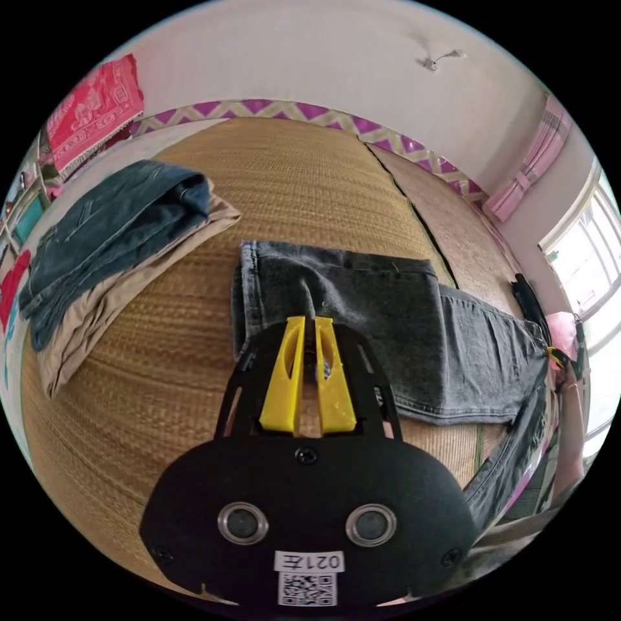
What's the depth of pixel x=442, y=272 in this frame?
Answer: It's 0.308 m away.
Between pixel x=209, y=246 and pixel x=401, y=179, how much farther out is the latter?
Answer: Close to 0.360 m.
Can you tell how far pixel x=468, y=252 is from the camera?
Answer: Somewhere near 0.434 m.
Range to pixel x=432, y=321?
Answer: The depth is 0.210 m.
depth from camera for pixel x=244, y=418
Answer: Roughly 0.061 m.
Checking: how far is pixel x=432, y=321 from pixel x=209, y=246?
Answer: About 0.314 m apart.
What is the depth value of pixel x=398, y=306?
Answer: Its depth is about 0.218 m.
